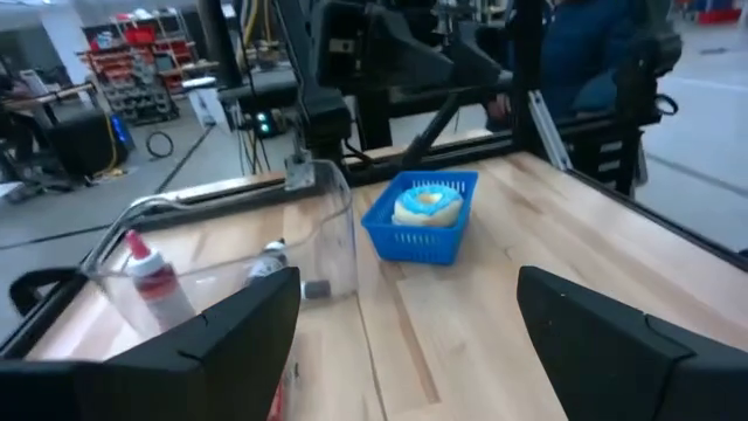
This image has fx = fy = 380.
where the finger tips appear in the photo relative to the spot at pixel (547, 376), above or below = above
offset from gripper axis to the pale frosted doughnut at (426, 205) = right: 4.5 centimeters / down: 8.4 centimeters
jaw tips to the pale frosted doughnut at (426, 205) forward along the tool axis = 31.8 centimeters
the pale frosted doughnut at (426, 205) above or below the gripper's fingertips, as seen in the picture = above
